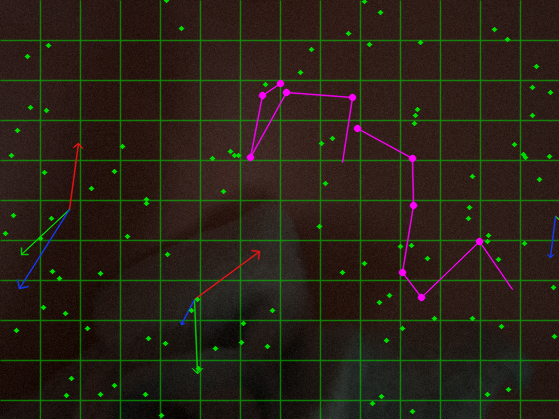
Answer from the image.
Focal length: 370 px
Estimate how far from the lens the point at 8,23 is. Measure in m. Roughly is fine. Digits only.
0.05

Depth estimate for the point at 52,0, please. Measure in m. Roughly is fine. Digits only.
0.06

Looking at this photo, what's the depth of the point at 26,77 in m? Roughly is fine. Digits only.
0.06

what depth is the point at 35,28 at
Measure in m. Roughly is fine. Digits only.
0.06

